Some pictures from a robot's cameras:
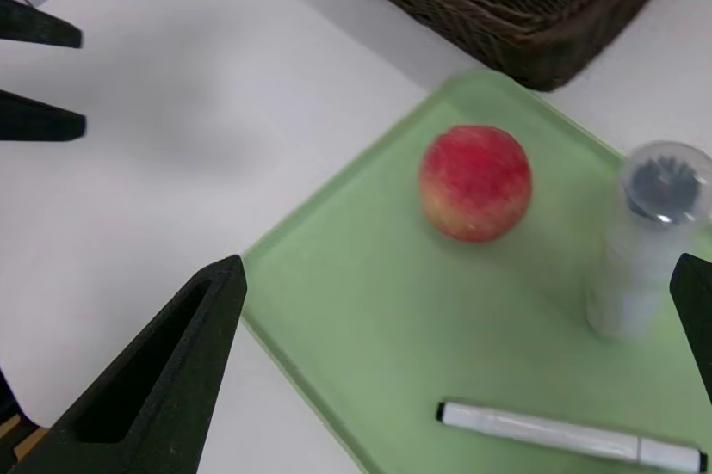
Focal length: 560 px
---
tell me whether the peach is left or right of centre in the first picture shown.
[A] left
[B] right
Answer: B
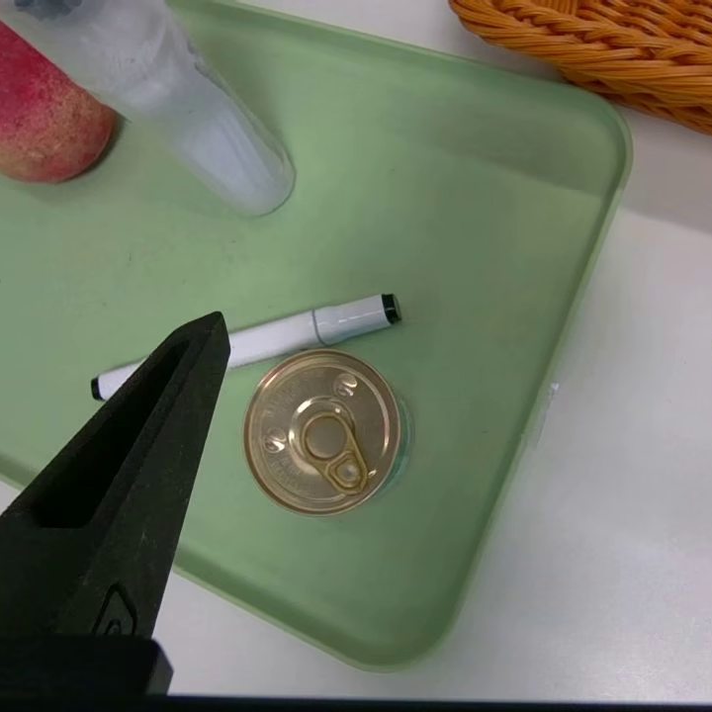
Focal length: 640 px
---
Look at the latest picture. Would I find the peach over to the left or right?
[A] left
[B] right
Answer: A
